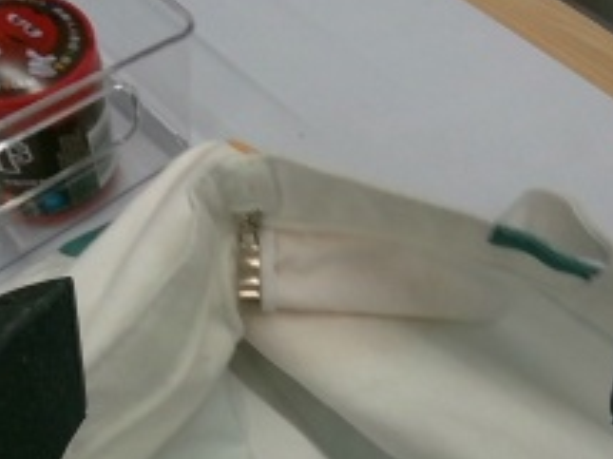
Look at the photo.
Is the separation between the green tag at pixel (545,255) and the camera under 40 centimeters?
Yes.
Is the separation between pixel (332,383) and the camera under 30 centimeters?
Yes.
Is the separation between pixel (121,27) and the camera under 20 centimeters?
No.
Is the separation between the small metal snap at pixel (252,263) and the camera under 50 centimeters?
Yes.
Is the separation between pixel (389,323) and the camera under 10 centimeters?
No.
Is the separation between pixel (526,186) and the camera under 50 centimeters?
Yes.
